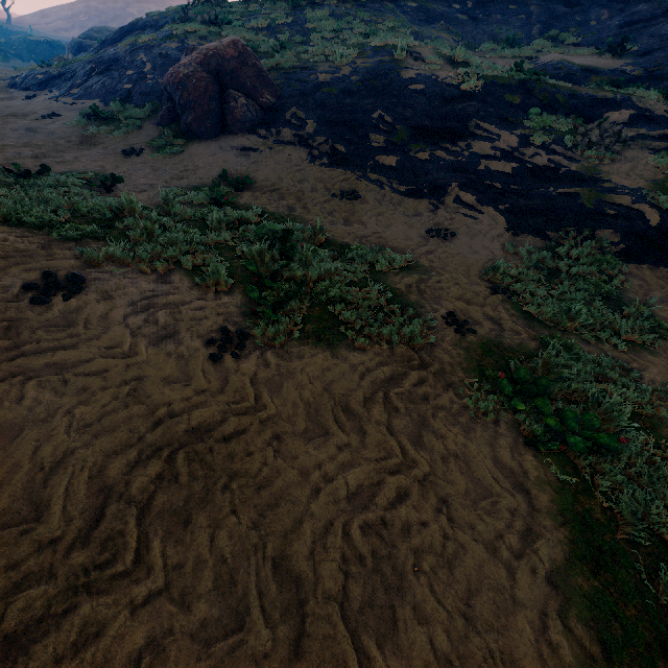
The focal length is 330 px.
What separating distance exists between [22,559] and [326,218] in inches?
284

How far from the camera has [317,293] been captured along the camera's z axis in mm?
4824

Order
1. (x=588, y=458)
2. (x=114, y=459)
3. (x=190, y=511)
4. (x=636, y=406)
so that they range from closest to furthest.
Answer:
1. (x=190, y=511)
2. (x=114, y=459)
3. (x=588, y=458)
4. (x=636, y=406)

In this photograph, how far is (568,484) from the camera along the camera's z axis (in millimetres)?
2832

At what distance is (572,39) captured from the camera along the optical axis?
15305 mm

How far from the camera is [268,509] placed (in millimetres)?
2342

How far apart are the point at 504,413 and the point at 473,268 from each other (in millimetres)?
3828

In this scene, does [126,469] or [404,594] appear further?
[126,469]

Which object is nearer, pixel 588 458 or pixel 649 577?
pixel 649 577

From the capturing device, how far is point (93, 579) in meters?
1.86

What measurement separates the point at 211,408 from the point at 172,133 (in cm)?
1213

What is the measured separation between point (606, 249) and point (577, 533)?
663cm

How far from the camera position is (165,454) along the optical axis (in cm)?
251

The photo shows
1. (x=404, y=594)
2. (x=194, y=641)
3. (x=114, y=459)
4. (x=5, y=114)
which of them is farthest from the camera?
(x=5, y=114)

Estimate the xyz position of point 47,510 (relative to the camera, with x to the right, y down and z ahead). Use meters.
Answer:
(-1.78, 1.10, 2.07)

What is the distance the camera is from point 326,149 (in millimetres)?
10312

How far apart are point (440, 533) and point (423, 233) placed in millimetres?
6527

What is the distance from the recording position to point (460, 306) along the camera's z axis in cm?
522

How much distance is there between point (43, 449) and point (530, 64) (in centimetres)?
1874

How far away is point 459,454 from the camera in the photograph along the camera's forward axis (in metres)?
2.92

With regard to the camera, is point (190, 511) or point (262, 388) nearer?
point (190, 511)

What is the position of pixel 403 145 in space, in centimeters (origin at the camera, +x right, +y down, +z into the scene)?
(207, -563, 998)

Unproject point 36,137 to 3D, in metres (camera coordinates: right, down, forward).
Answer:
(-9.58, -6.32, 10.73)
